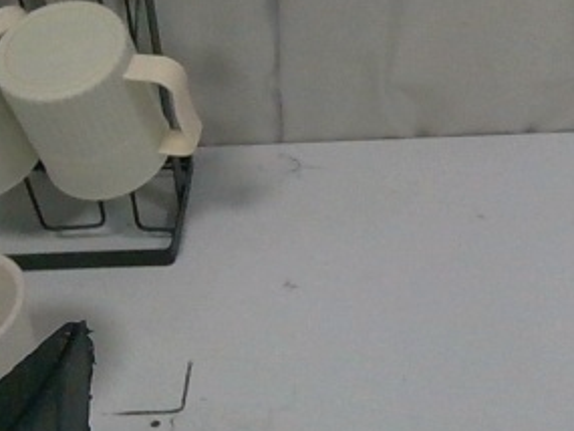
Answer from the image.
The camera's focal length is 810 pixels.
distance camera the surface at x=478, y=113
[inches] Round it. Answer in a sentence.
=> From where the picture was taken, the surface at x=478, y=113 is about 25 in away.
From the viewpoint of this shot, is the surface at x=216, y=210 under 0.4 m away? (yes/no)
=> no
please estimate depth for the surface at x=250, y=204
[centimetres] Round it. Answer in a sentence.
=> Looking through the camera, the surface at x=250, y=204 is about 59 cm away.
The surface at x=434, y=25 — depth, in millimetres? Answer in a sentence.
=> The range from the camera to the surface at x=434, y=25 is 569 mm.
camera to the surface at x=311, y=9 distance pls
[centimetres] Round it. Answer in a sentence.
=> The surface at x=311, y=9 lies at roughly 56 cm from the camera.
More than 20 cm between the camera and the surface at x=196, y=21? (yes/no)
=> yes
